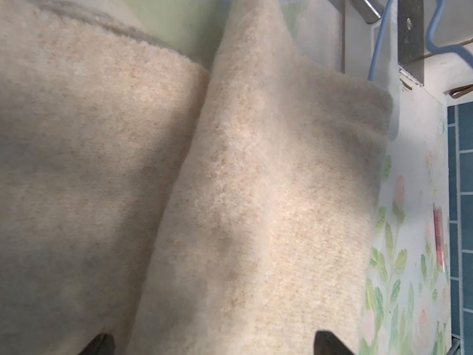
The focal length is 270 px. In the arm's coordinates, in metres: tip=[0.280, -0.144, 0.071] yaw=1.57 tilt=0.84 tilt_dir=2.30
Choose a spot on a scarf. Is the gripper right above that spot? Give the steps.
Scarf: at (254, 199)
Where the gripper would land: (187, 320)
Error right in the picture ≈ 0.034 m
Error up in the picture ≈ 0.045 m
Picture right, in the arm's axes = (cos(yaw), sin(yaw)) = (cos(1.57), sin(1.57)) = (0.001, 1.000)
Picture up, in the arm's axes = (-sin(yaw), cos(yaw)) = (-1.000, 0.001)
Move = error right · picture right + error up · picture up = 0.034 · (0.001, 1.000) + 0.045 · (-1.000, 0.001) = (-0.045, 0.034) m
Goal = tip + move = (0.280, -0.144) + (-0.045, 0.034) = (0.235, -0.110) m
Length of the move = √((-0.045)² + 0.034²) = 0.056 m
Lined up (within 0.02 m)? 0.056 ≥ 0.02, so no
